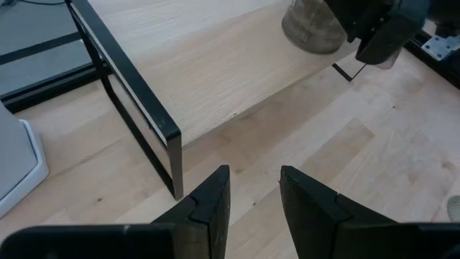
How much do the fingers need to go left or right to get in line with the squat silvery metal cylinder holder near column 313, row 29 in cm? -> Right: 7.6 cm.
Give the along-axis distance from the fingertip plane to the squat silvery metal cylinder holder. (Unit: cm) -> Approximately 17.1 cm.
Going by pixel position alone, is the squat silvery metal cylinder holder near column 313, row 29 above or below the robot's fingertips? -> Above.
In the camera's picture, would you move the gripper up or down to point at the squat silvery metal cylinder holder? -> Up.
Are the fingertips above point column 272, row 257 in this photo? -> Yes.
